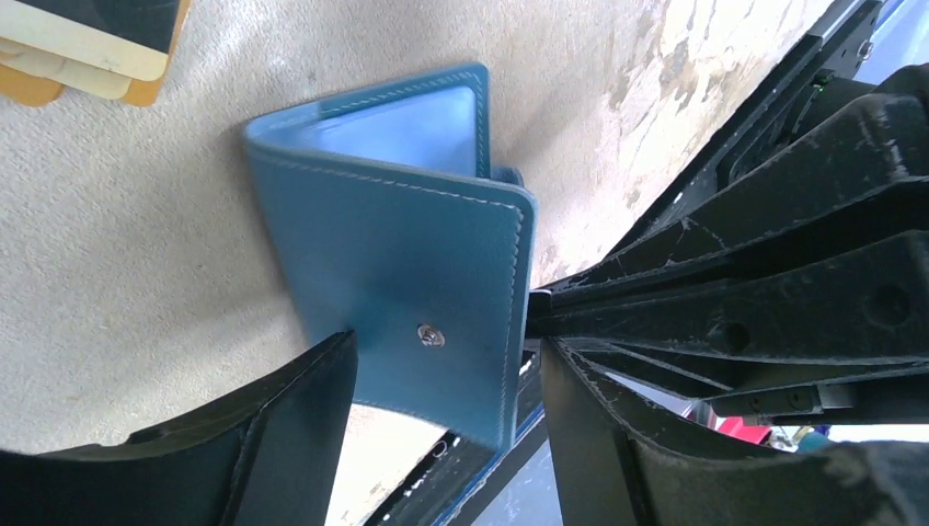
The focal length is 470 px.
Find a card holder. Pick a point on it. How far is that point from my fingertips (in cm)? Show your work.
Where the fingertips would meet: pixel (446, 345), depth ≈ 14.8 cm
Card holder: pixel (401, 230), depth ≈ 11.4 cm
Ahead = object depth − fingertip depth = 11.4 − 14.8 = -3.4 cm
Right of the fingertips ≈ -0.9 cm
Down from the fingertips ≈ -3.3 cm
Distance = √(ahead² + right² + down²) = √((-3.4)² + (-0.9)² + (-3.3)²) = 4.8 cm
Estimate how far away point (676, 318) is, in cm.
12.3
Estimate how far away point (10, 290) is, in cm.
10.5
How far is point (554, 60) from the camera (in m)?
0.182
